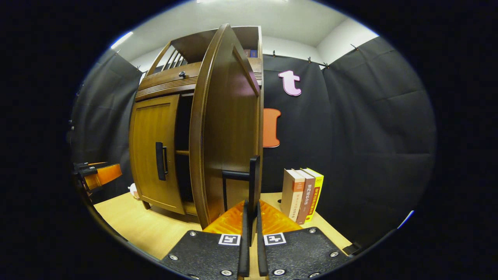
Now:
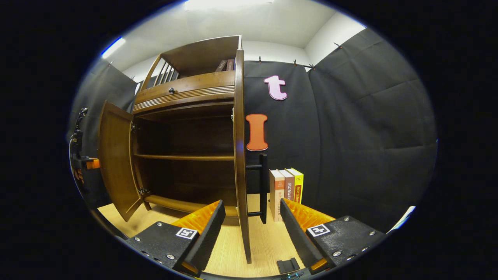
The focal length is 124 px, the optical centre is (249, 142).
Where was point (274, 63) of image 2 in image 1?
[288, 58]
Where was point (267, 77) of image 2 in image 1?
[282, 71]
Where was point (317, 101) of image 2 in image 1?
[330, 100]
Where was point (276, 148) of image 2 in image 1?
[287, 146]
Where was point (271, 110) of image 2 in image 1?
[285, 106]
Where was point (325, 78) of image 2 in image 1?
[339, 78]
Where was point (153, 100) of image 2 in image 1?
[160, 86]
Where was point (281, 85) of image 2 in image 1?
[295, 81]
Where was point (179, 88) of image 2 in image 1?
[190, 73]
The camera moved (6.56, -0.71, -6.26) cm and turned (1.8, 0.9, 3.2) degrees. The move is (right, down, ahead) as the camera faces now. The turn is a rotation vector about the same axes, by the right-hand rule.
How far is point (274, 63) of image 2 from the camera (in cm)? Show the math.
In image 1: (288, 58)
Lens distortion: too large to triangulate
Depth: about 100.2 cm
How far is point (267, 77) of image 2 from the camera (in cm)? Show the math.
In image 1: (282, 71)
Lens distortion: too large to triangulate
Depth: about 98.4 cm
